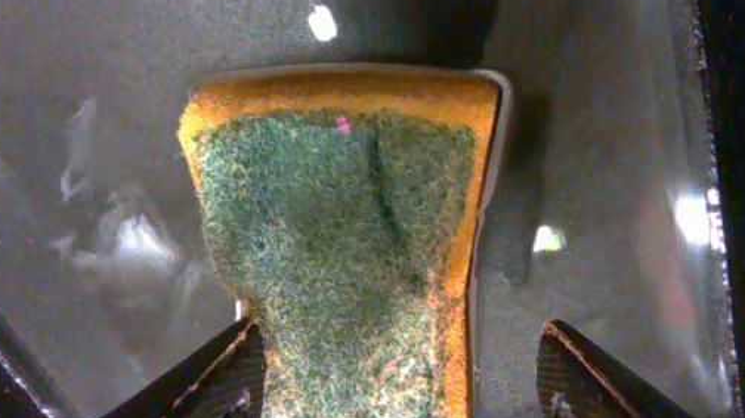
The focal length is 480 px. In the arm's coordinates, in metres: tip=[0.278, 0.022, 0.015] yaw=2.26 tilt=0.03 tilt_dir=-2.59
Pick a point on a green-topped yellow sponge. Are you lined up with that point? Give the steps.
Green-topped yellow sponge: pixel (337, 214)
Spot straight below the gripper: (398, 340)
Offset right in the picture ≈ -0.012 m
Offset up in the picture ≈ 0.027 m
Picture right, in the arm's axes = (cos(yaw), sin(yaw)) = (cos(2.26), sin(2.26)) = (-0.636, 0.772)
Picture up, in the arm's axes = (-sin(yaw), cos(yaw)) = (-0.772, -0.636)
Move = offset right · picture right + offset up · picture up = -0.012 · (-0.636, 0.772) + 0.027 · (-0.772, -0.636) = (-0.013, -0.026) m
New position = tip + move = (0.278, 0.022) + (-0.013, -0.026) = (0.265, -0.004) m
Distance to move = √((-0.013)² + (-0.026)²) = 0.029 m
Lined up (within 0.02 m)? 0.029 ≥ 0.02, so no
